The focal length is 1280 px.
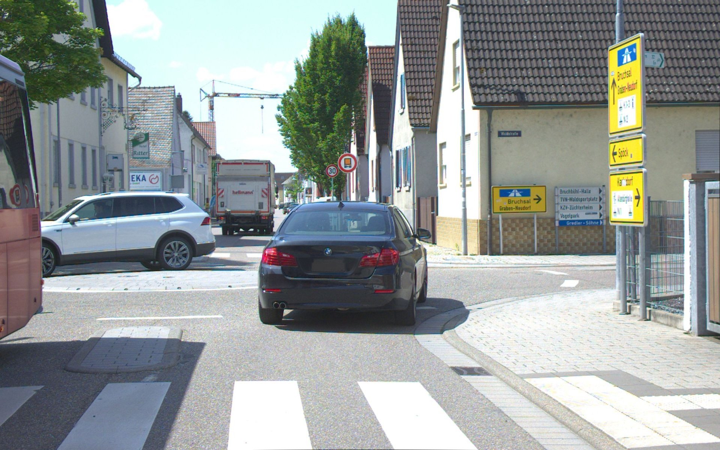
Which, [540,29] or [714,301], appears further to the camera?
[540,29]

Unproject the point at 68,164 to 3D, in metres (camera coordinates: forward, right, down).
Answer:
(46.69, -10.52, -2.04)

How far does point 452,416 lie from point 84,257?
17.7m

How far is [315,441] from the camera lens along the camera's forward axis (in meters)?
8.06

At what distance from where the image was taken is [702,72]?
1315 inches

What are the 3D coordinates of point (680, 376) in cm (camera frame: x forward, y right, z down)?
(1084, 272, 131)

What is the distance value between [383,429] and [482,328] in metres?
6.45

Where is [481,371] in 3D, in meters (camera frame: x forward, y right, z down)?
(11.56, 1.11, 1.35)

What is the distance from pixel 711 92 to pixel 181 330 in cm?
2184

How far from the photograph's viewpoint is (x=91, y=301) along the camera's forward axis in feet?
63.0

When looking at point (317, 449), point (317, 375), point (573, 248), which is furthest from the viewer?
point (573, 248)

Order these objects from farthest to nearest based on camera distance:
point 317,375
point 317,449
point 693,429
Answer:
point 317,375 → point 693,429 → point 317,449

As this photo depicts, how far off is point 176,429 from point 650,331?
7.15 m

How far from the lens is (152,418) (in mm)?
8908

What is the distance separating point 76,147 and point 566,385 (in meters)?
39.3

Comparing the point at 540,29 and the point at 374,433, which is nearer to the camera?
the point at 374,433

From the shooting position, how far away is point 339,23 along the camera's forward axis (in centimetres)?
5989

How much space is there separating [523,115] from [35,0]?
12.3 m

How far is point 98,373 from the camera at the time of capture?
1104cm

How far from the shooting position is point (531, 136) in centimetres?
3257

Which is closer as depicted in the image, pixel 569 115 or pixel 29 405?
pixel 29 405

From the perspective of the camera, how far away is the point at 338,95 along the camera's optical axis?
5884cm

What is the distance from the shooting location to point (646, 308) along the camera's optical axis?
611 inches
